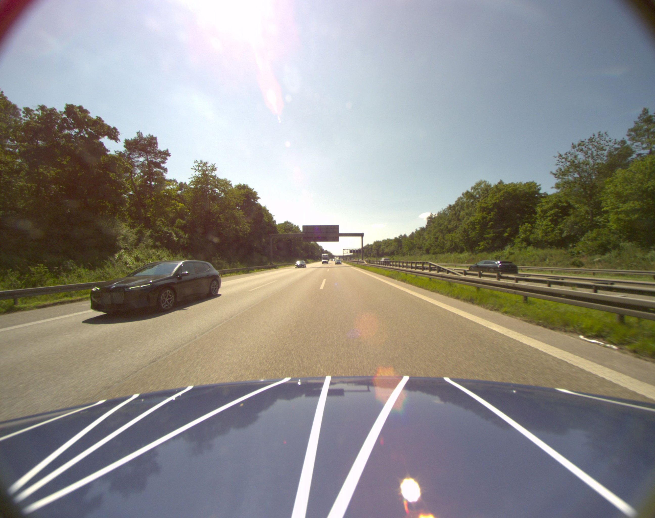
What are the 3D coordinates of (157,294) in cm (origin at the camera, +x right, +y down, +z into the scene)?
(-527, 102, 708)

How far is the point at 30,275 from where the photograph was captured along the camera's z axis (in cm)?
1181

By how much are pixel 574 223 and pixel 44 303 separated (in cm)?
4989

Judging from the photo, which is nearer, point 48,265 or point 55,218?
point 48,265

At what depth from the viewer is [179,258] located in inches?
1012

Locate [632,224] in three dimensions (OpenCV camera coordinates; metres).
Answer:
(31.40, -3.77, 23.79)

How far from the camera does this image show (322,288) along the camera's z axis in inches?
510

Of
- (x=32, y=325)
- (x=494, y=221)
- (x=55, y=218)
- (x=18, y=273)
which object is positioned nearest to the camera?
(x=32, y=325)

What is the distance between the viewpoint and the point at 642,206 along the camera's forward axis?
22046mm

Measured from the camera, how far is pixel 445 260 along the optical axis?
56766mm

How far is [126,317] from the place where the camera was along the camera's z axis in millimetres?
7409

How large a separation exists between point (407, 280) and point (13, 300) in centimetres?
1711

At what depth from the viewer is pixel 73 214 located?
18.0 m

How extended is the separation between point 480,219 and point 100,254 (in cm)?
5557

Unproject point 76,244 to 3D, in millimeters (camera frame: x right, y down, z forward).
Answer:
(-18245, -1225, 16636)

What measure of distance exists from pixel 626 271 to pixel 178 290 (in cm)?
3151

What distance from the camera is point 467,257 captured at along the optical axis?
49.9 m

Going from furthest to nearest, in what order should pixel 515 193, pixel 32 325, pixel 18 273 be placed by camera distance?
pixel 515 193 → pixel 18 273 → pixel 32 325

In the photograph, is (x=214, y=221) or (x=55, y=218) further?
(x=214, y=221)

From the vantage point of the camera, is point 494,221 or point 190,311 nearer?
point 190,311

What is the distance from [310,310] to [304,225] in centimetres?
4266

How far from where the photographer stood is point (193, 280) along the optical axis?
8.75m

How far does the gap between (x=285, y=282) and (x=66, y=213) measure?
17.5 m
